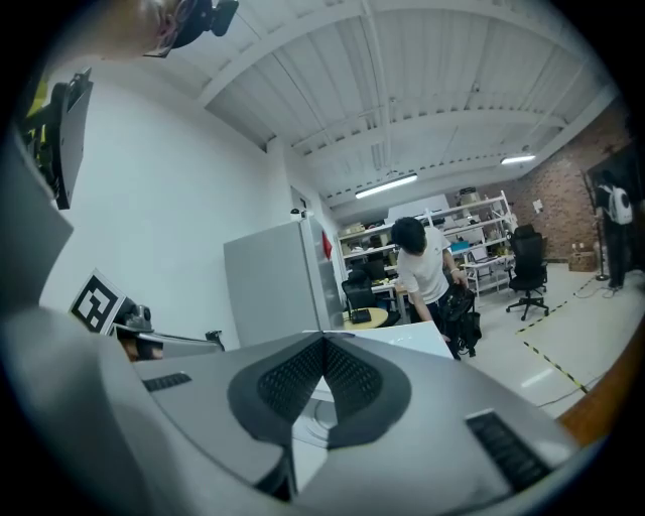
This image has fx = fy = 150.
1. Give me the depth of the point at (x=260, y=212). Report lengths in feet.
~4.5 ft
2. I want to know how far the point at (x=400, y=200) is from the camera. Report lengths in feet.
~11.0 ft
3. How far away does the point at (x=250, y=324) sit from the point where this was shot? Report lengths in feet.
~2.5 ft
4. How much extra depth does the point at (x=348, y=138) have over the point at (x=434, y=334)? Report lengths in feet.
~5.0 ft
5. In three-dimensional space, how far apart are the point at (x=348, y=138) and the point at (x=260, y=212)? Report lengths in feet.
~5.4 ft
